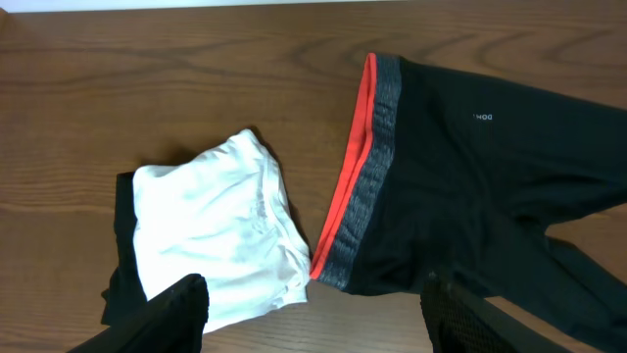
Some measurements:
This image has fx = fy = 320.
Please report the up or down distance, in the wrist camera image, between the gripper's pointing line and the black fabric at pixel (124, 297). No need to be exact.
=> It's 237 millimetres down.
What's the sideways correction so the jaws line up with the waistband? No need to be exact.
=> Just about 75 millimetres right.
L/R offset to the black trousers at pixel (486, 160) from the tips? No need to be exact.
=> Estimate: 245 millimetres right.
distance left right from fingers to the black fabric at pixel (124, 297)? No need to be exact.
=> About 239 millimetres left, I think.
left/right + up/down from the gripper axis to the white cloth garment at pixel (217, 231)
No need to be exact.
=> The gripper should go 121 millimetres left and 161 millimetres down.
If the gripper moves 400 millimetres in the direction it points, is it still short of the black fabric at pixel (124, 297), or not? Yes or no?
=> no
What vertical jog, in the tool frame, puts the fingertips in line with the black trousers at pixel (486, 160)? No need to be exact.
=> The gripper's vertical error to the black trousers at pixel (486, 160), expressed in its own frame, is 107 millimetres down.
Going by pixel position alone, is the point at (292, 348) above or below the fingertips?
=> In the photo, the point at (292, 348) is below the fingertips.
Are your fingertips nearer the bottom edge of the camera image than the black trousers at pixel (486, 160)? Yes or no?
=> Yes.
